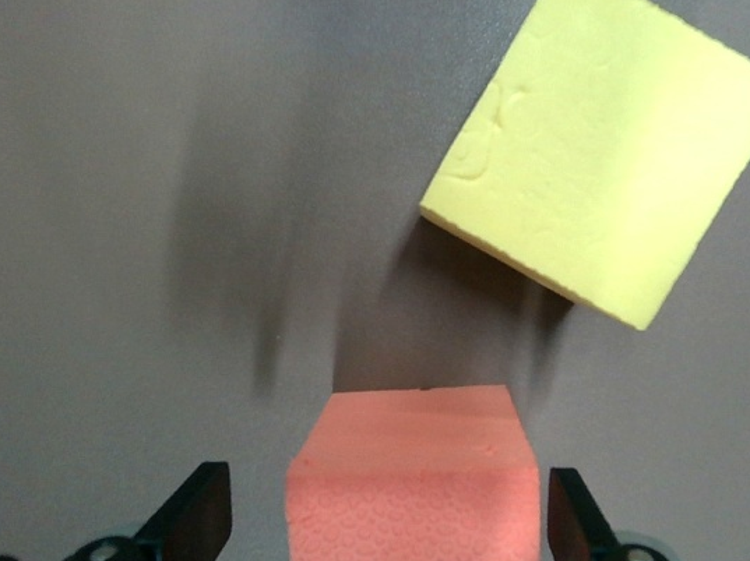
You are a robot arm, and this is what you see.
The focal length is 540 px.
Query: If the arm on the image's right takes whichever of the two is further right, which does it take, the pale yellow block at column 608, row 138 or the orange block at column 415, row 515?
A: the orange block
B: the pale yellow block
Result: B: the pale yellow block
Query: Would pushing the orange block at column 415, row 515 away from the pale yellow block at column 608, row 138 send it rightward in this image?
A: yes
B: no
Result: B: no
